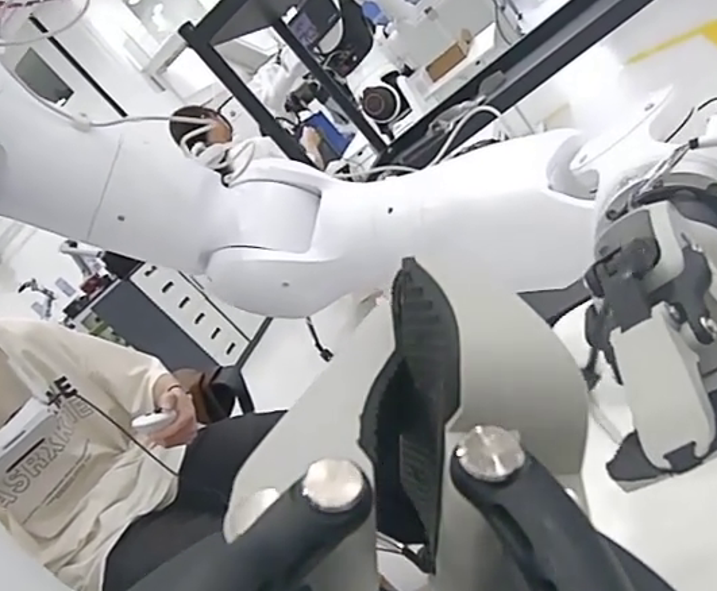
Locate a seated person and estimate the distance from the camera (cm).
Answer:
(65, 427), 97.7 cm

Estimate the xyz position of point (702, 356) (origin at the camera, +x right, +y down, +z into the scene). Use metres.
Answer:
(0.124, 0.026, 0.233)

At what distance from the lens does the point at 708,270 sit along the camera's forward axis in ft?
0.716

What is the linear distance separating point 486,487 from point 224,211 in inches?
17.43

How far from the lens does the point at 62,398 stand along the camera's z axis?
983 mm

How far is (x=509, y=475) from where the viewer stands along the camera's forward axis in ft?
0.252

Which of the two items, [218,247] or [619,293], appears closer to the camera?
[619,293]

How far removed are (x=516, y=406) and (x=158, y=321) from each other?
237.9cm

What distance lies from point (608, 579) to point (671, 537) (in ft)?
1.090

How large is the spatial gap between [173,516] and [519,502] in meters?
0.988

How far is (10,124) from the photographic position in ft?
1.459

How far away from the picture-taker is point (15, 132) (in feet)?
1.467

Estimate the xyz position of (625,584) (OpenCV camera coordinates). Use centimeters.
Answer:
(2.7, 3.1, 6.7)

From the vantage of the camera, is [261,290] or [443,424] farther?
[261,290]

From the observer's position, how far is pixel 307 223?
1.631 feet

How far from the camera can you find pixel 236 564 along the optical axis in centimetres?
7.7

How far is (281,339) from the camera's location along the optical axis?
9.614ft

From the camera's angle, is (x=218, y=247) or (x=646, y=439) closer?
(x=646, y=439)
